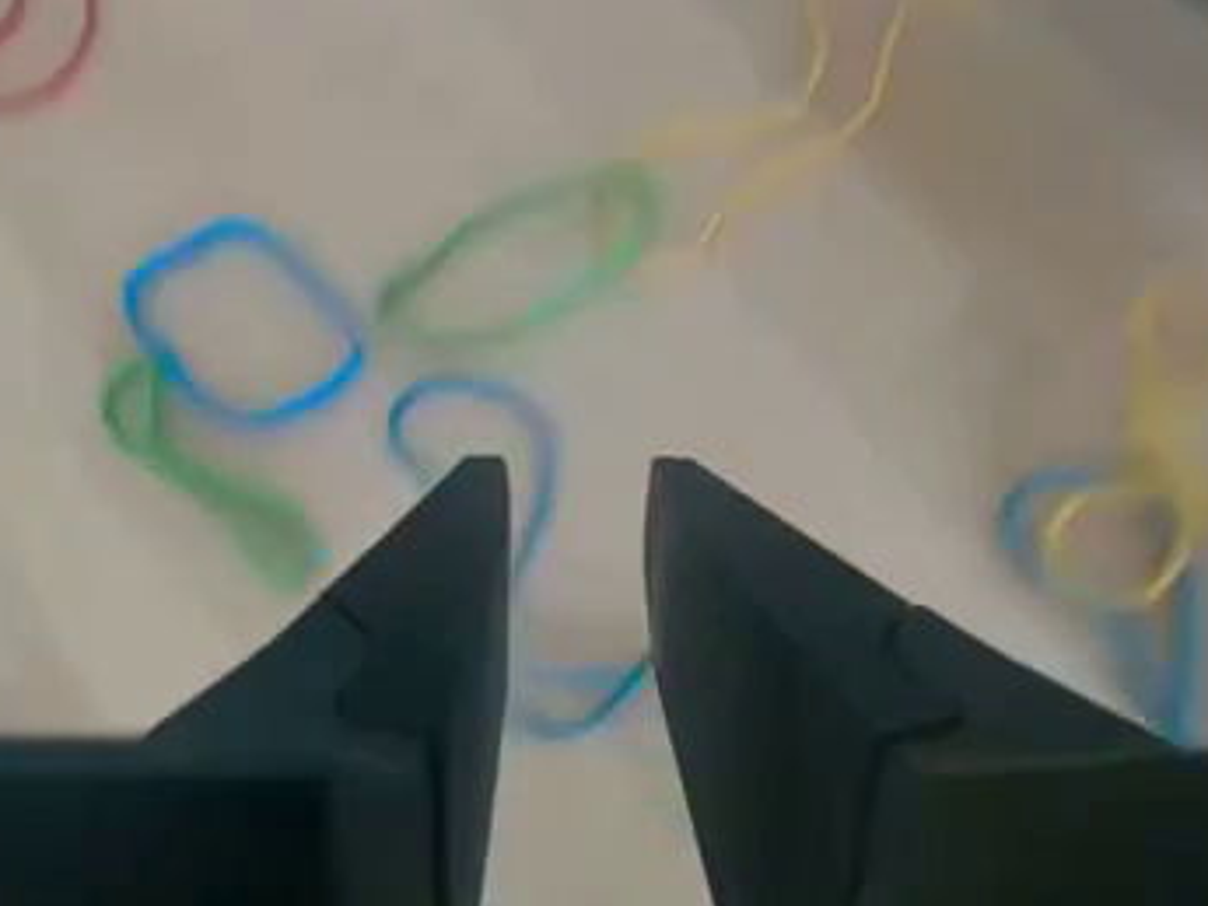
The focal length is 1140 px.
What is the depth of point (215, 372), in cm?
29.9
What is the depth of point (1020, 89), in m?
0.295
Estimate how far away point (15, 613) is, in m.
0.286
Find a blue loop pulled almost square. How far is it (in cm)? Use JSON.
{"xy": [197, 246], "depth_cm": 30.9}
